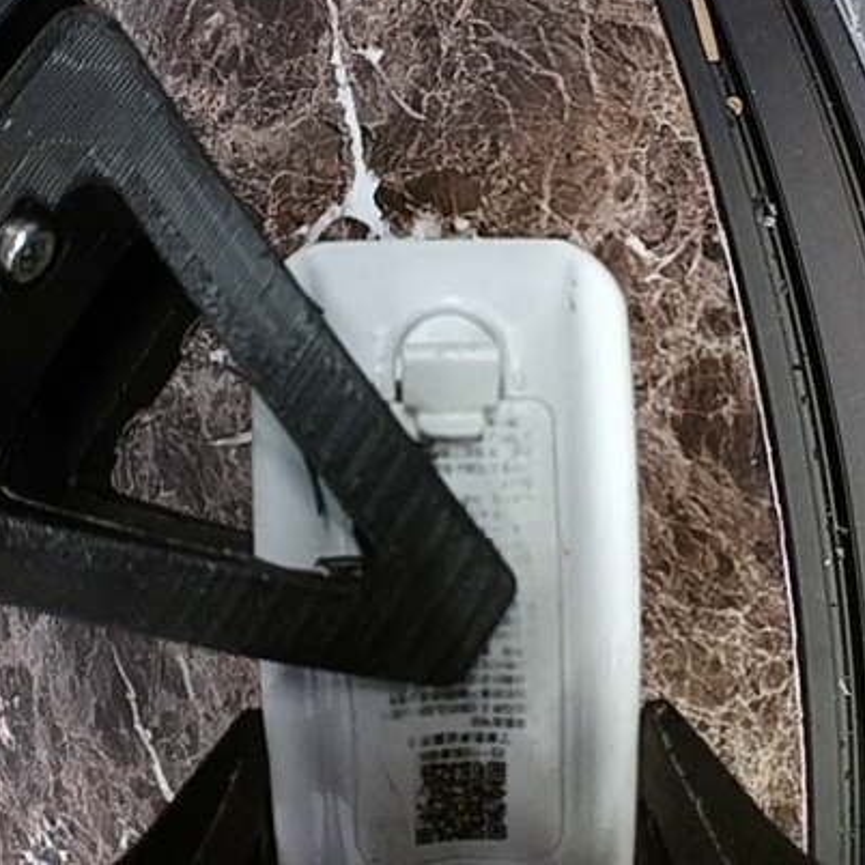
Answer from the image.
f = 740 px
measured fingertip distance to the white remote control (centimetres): 5.6
